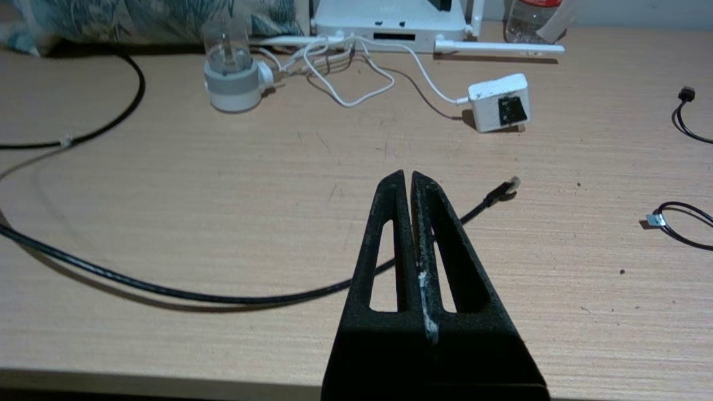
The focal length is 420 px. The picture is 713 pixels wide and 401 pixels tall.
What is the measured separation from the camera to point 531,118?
48.1 centimetres

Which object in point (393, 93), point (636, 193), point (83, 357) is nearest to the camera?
point (83, 357)

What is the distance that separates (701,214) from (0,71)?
2.706 feet

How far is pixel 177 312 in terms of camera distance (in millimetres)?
318

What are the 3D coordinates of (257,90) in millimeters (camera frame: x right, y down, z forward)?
(-115, -128, 493)

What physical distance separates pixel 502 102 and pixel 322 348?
0.998 ft

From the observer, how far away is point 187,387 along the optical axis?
29.1cm

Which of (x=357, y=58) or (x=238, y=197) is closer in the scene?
(x=238, y=197)

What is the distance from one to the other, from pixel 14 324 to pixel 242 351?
0.565ft

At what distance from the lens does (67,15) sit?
1.718 feet

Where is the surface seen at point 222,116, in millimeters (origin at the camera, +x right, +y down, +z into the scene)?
(-154, -96, 489)

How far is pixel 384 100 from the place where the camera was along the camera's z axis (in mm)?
508

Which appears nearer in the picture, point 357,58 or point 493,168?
point 493,168

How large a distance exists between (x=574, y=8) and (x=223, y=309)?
569mm

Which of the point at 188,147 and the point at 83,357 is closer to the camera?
the point at 83,357

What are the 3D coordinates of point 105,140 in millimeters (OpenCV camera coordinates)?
(-271, -65, 463)

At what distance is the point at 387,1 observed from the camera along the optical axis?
61.7 cm

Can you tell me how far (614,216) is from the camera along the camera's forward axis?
376 millimetres

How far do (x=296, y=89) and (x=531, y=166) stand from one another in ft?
0.956

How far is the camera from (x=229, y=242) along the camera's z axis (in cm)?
36.1

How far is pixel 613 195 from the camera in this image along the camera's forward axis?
39.3 centimetres

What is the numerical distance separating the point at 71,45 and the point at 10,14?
171 mm

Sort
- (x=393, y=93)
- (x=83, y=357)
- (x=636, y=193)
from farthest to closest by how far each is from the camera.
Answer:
(x=393, y=93), (x=636, y=193), (x=83, y=357)
